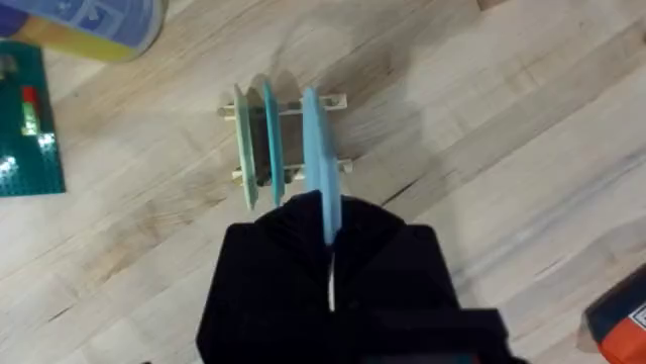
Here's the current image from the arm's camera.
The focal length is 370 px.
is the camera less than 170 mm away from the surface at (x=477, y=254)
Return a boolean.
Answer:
False
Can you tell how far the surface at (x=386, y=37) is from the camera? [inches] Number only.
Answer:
15.1
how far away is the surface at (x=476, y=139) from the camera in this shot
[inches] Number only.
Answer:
15.8
